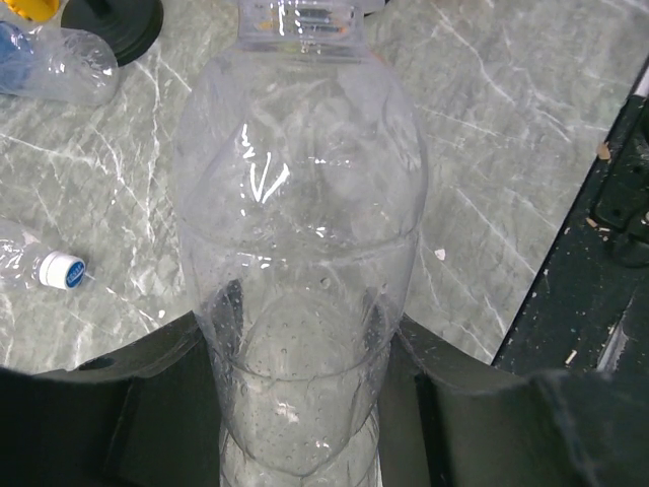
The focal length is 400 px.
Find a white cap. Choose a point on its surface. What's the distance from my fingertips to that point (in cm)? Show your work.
Where the fingertips would meet: pixel (307, 293), depth ≈ 14.9 cm
White cap: pixel (62, 271), depth ≈ 33.7 cm
Ahead = object depth - fingertip depth = 33.7 - 14.9 = 18.8 cm
Right of the fingertips ≈ -21.8 cm
Down from the fingertips ≈ 0.4 cm
Distance = √(ahead² + right² + down²) = √(18.8² + (-21.8)² + 0.4²) = 28.8 cm
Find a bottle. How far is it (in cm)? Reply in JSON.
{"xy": [30, 264], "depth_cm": 37.1}
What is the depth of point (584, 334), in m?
0.29
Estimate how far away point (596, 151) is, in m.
0.33
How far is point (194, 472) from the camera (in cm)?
8.9
